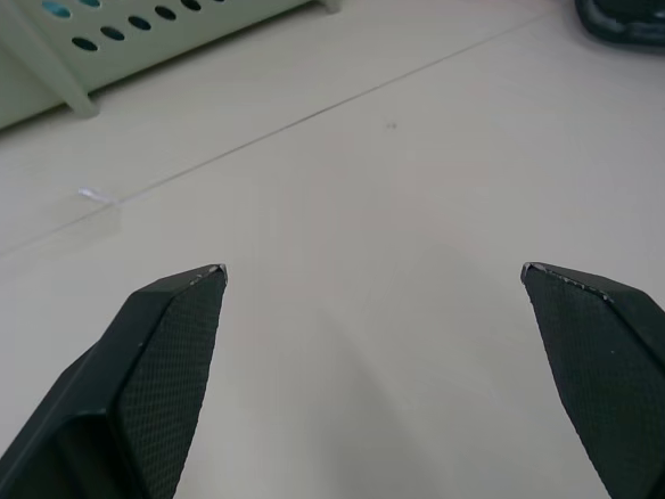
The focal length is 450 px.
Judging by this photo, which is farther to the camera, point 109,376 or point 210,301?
point 210,301

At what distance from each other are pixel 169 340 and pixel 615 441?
72mm

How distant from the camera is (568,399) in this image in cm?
8.3

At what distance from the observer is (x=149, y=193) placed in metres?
0.280

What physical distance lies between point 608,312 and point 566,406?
24mm

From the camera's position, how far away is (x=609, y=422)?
0.070 m

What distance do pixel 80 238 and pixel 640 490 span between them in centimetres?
28.3

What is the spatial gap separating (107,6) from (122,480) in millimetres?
283

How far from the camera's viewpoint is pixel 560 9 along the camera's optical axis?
0.333 meters

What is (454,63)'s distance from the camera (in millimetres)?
312

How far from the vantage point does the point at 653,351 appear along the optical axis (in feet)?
0.203

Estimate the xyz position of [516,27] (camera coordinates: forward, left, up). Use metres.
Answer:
(0.327, -0.138, 0.166)

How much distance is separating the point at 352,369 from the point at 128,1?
252mm

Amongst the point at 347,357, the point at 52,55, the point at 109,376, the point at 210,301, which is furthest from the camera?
the point at 52,55

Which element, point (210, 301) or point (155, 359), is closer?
point (155, 359)

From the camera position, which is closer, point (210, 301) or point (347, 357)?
point (210, 301)

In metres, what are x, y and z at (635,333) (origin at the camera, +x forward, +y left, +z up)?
(0.065, -0.045, -0.012)

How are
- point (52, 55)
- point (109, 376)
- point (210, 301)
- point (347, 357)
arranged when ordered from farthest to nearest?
point (52, 55)
point (347, 357)
point (210, 301)
point (109, 376)

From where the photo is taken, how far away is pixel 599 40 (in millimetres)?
302

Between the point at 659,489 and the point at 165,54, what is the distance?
343 millimetres

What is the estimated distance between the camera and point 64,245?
26.4 cm

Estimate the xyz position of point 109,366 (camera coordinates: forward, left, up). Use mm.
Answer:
(61, 30, -16)

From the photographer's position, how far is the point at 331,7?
34.9cm
